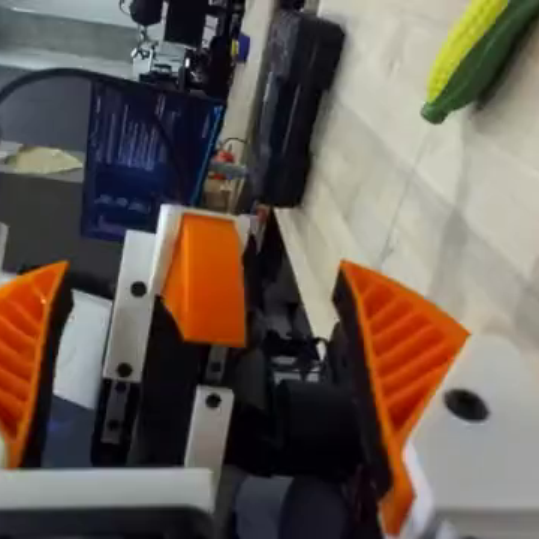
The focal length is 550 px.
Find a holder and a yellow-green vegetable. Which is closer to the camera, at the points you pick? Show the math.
Holder: pixel (132, 306), depth ≈ 25.0 cm
Yellow-green vegetable: pixel (484, 44), depth ≈ 28.6 cm
Comparison: 25.0 < 28.6
Closer: holder
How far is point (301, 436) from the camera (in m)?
0.369
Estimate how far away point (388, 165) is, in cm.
42.6
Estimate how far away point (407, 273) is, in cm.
37.5
